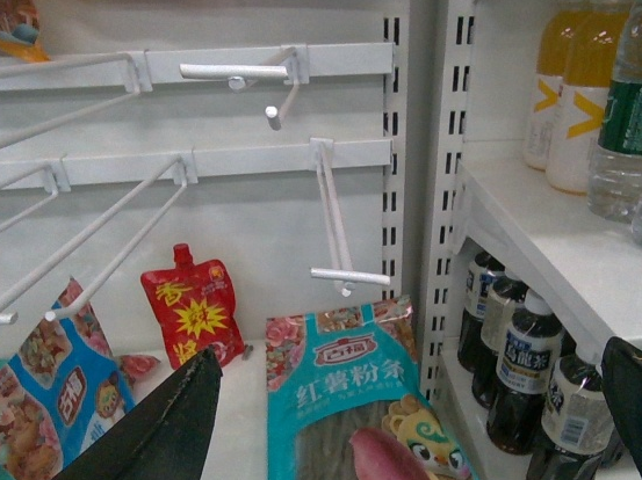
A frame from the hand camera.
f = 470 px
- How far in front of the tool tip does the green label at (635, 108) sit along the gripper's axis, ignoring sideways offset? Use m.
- approximately 0.299 m
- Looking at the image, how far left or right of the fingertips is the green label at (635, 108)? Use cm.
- 20.5 cm to the right
